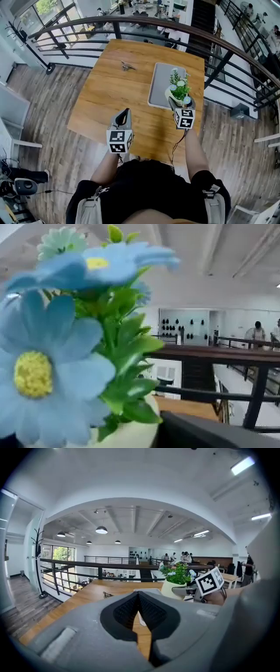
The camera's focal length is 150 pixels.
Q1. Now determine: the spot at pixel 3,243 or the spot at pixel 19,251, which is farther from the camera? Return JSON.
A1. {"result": "spot at pixel 19,251"}

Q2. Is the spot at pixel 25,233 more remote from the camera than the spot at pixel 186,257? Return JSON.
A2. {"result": false}

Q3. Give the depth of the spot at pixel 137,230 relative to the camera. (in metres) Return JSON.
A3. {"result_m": 3.83}

